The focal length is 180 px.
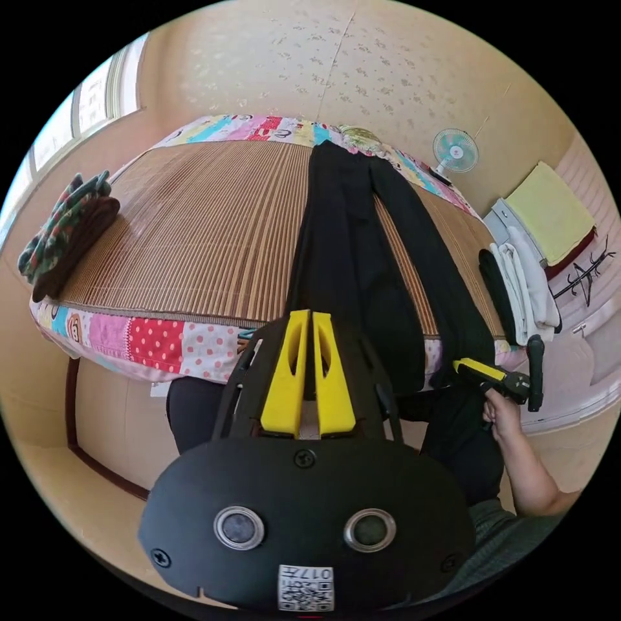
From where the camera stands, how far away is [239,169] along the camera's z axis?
478mm

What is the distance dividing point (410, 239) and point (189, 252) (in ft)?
2.015

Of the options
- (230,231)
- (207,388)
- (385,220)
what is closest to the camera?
(207,388)

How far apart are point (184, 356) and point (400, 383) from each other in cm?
41.2

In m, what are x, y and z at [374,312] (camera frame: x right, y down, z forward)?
(0.127, -0.011, 0.364)

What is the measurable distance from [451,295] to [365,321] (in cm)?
32.0

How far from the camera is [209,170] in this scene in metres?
0.454

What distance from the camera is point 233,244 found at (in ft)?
1.153

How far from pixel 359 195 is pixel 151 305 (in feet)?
2.203

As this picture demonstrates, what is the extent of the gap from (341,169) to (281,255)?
1.848ft

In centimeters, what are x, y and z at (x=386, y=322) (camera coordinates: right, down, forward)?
(15.1, 1.1, 35.8)

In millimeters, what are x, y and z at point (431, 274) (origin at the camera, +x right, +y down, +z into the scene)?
(347, -125, 460)

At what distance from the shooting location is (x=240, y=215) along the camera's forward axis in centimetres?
38.9

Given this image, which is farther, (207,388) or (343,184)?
(343,184)

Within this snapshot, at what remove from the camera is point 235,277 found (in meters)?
0.323

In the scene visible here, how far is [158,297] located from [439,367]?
25.11 inches

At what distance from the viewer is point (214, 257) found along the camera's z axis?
12.94 inches

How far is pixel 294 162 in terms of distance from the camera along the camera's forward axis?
1.839ft

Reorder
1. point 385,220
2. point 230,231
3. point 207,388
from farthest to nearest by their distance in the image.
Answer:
1. point 385,220
2. point 230,231
3. point 207,388

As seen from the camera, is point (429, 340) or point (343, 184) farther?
point (343, 184)

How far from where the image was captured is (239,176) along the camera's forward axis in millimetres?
459

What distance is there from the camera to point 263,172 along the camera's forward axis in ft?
1.617
